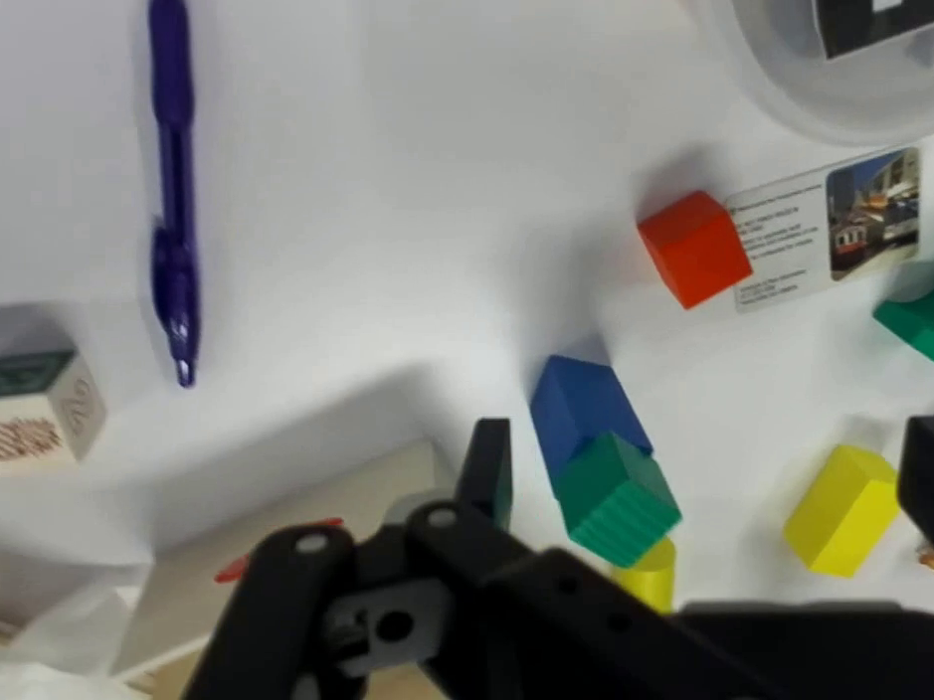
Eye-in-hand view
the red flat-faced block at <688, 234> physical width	1.2 in.
